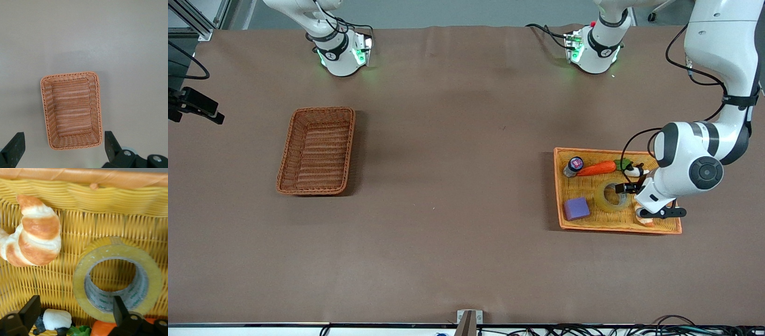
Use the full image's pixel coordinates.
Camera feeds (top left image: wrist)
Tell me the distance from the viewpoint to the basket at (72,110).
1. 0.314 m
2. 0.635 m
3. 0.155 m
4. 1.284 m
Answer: 2. 0.635 m
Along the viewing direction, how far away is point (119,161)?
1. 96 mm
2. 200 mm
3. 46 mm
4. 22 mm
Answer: 1. 96 mm
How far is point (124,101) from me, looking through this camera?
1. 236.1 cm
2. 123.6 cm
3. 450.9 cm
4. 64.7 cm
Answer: 4. 64.7 cm
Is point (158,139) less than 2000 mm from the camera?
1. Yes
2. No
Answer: 1. Yes
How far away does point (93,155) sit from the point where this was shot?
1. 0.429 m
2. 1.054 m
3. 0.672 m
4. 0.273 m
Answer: 3. 0.672 m
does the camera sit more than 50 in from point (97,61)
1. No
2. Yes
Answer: 1. No
